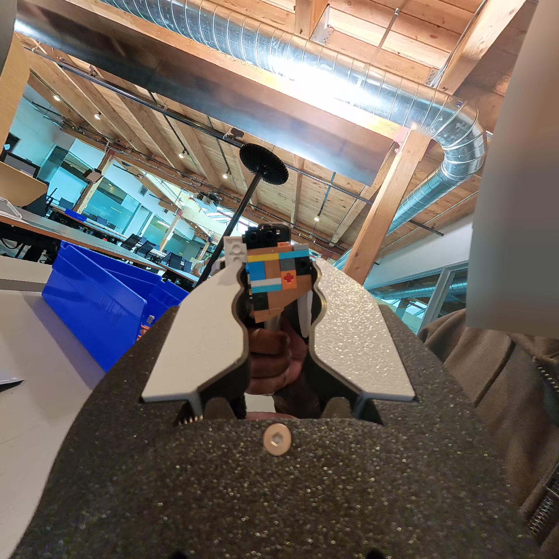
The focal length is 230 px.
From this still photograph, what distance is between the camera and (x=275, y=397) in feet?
0.97

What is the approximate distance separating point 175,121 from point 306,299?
5.59 meters

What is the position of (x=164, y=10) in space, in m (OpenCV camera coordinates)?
(-0.884, -2.080, 1.810)

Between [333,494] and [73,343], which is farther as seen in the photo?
[73,343]

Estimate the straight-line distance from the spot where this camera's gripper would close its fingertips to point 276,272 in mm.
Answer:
28

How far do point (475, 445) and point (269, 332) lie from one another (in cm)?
17.1

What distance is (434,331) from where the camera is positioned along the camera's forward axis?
345 mm

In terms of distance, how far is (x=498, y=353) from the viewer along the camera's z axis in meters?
0.24

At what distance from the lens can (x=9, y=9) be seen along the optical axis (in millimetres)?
366

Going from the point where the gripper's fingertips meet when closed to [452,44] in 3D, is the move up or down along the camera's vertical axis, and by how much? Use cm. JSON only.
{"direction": "up", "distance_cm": 183.3}

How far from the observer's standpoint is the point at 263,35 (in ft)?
5.57

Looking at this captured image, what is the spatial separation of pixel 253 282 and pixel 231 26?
8.177 ft

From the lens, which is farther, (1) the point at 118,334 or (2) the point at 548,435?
(1) the point at 118,334

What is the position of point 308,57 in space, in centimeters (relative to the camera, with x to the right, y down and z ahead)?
(20.9, -158.5, 167.7)

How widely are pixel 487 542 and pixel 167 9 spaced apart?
9.509 feet

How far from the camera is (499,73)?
1782 millimetres

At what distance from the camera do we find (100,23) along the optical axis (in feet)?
8.13

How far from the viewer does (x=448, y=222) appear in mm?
3548

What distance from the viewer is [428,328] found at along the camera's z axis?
37.6 centimetres

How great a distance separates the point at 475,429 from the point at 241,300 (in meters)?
0.08

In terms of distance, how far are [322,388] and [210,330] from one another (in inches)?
1.65

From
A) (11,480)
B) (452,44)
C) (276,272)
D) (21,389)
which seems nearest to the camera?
(276,272)

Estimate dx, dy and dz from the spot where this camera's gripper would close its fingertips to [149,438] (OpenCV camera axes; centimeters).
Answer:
(-2.9, 4.6, -9.1)

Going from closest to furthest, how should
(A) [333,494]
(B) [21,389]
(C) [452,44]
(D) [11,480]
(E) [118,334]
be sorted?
(A) [333,494]
(D) [11,480]
(B) [21,389]
(E) [118,334]
(C) [452,44]

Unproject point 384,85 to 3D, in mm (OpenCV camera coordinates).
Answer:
(727, -1350, 1629)

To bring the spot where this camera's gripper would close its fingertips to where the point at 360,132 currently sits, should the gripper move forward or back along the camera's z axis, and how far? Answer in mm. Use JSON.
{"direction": "forward", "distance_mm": 2107}

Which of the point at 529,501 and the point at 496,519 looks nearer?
the point at 496,519
